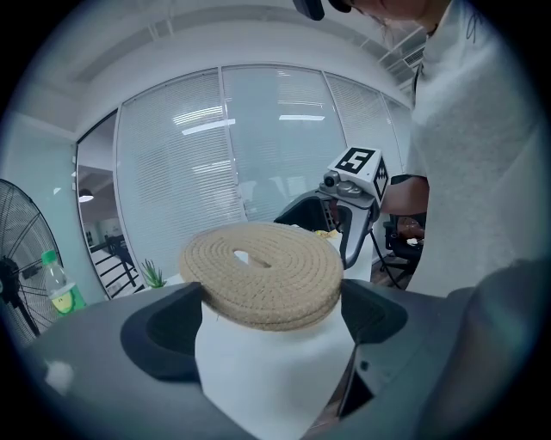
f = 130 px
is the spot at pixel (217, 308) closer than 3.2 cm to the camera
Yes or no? no
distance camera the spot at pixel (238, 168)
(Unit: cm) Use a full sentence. The z-distance from the camera to the spot at pixel (238, 168) is 93 cm.
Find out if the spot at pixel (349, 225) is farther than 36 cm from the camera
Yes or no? no
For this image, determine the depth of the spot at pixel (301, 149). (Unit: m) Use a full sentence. The spot at pixel (301, 149) appears at a camera distance of 1.02 m.
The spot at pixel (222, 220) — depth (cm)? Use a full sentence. In camera coordinates, the spot at pixel (222, 220) has a depth of 95 cm.
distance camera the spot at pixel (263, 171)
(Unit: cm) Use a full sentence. Seen from the camera, the spot at pixel (263, 171) lies at a depth of 98 cm.
